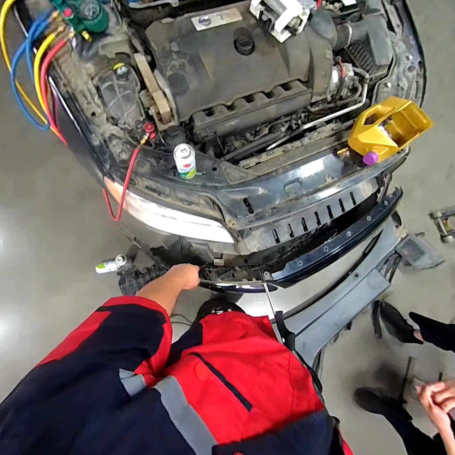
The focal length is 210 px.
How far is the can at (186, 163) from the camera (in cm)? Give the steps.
Opposite edges: (183, 143), (186, 179)
Physical size ≈ 12.2 cm
Apparent size = sqrt((186 - 183)^2 + (179 - 143)^2) = 36 px
Distance from the camera = focal length * physical size / apparent size = 210 * 12.2 / 36 = 71.2 cm
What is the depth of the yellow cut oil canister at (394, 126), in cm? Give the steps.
Opposite edges: (356, 152), (416, 104)
Physical size ≈ 32.0 cm
Apparent size = sqrt((416 - 356)^2 + (152 - 104)^2) = 77 px
Distance from the camera = focal length * physical size / apparent size = 210 * 32.0 / 77 = 87.3 cm
